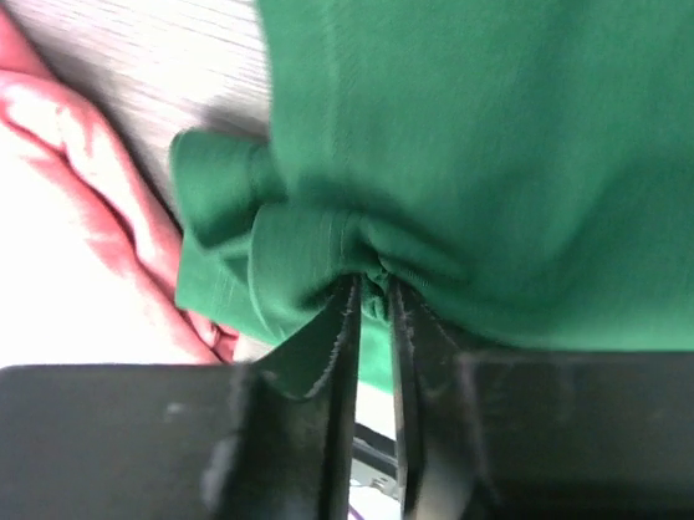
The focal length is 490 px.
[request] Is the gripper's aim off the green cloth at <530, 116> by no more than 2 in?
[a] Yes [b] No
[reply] [b]
